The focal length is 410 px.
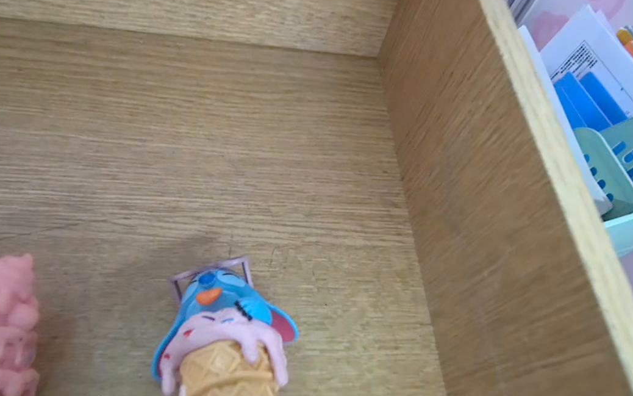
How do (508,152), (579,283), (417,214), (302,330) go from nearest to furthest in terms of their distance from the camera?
(579,283) → (508,152) → (302,330) → (417,214)

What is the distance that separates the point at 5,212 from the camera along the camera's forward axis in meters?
0.16

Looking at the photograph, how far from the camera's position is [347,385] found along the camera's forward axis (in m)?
0.15

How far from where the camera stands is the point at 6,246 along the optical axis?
152 mm

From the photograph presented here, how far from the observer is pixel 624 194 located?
335mm

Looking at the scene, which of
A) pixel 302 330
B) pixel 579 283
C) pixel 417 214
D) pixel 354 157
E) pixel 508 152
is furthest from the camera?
pixel 354 157

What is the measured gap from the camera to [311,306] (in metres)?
0.17

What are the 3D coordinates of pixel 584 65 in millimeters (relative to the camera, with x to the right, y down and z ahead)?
(295, -133, 495)

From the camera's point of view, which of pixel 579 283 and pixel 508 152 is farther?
pixel 508 152

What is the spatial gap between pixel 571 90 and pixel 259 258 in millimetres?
453

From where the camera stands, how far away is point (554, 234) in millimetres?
119

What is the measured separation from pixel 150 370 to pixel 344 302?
81 mm

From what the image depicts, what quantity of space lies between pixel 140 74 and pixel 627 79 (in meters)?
0.47

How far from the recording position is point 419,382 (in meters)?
0.16

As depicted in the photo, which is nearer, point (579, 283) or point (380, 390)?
point (579, 283)

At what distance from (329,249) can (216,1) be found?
0.13 m

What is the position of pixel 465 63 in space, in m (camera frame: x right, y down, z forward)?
(0.056, -0.047, 0.169)

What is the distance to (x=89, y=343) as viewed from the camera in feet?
0.46

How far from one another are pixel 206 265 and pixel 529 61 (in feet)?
0.45

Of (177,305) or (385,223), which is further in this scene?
(385,223)

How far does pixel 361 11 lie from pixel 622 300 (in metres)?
0.18

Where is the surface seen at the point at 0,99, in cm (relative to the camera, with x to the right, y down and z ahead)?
(-14.6, -4.2, 18.6)

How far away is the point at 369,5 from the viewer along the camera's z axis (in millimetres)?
233
